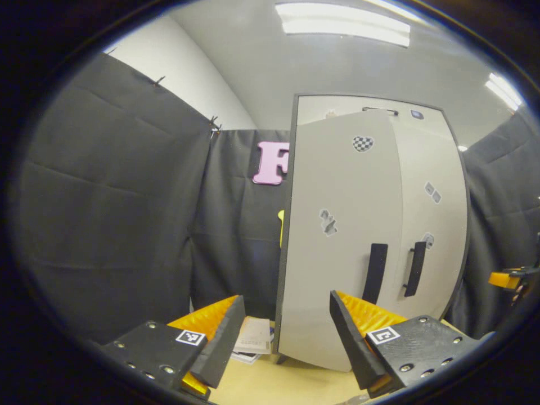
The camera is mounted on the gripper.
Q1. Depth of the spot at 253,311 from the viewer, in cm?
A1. The depth is 88.7 cm.

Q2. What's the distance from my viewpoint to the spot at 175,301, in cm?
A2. Somewhere near 78.6 cm.

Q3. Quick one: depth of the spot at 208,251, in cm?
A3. Approximately 97.8 cm.

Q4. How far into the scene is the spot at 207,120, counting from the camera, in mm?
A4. It's roughly 1058 mm from the lens.

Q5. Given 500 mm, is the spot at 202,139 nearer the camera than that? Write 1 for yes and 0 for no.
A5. 0

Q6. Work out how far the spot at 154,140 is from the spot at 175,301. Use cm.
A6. It comes to 99.3 cm.

